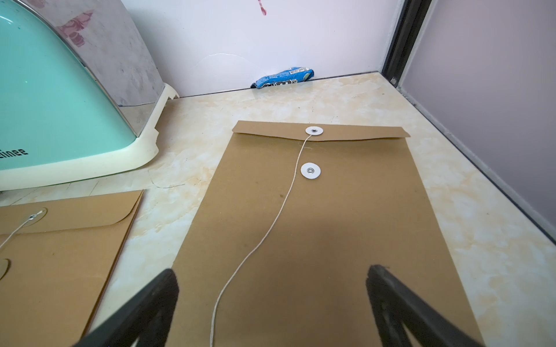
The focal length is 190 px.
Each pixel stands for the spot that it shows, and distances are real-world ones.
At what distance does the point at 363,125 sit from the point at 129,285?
13.60 inches

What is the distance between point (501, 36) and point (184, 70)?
0.49 meters

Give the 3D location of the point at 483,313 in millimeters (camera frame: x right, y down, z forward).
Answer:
(161, 104, 147)

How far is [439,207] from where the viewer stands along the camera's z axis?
0.20m

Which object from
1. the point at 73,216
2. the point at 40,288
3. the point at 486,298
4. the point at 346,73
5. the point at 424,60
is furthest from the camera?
the point at 346,73

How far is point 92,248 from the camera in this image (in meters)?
0.20

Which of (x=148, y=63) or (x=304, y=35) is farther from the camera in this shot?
(x=304, y=35)

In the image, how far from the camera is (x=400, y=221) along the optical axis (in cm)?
19.6

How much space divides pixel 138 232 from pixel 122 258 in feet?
0.09

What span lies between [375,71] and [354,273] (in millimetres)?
418

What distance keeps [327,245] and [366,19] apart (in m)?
0.40

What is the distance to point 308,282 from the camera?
0.17 metres

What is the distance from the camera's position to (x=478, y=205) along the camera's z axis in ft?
0.67

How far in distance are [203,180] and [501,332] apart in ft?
0.97

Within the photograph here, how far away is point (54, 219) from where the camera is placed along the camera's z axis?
23.0 centimetres

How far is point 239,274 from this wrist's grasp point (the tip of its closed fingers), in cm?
9.5

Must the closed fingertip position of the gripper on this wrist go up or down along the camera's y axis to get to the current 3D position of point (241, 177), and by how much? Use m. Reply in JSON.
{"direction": "up", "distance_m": 0.039}

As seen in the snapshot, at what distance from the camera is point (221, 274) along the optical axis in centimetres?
17.7

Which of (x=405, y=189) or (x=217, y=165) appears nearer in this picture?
(x=405, y=189)

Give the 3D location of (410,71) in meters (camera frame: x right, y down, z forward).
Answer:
(0.281, -0.178, 0.390)

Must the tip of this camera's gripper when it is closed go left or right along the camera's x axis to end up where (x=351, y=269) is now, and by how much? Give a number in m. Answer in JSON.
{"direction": "right", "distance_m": 0.070}

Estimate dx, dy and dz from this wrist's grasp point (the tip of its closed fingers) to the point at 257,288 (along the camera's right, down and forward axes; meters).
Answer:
(-0.013, 0.047, 0.073)

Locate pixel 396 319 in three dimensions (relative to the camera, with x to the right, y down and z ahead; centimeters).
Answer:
(5.2, 5.9, 8.0)

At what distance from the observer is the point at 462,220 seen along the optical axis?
7.67 inches

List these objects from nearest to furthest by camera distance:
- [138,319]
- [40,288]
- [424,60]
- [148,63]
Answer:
[138,319] → [40,288] → [148,63] → [424,60]

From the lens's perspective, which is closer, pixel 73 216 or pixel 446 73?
pixel 73 216

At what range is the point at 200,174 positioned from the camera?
0.26m
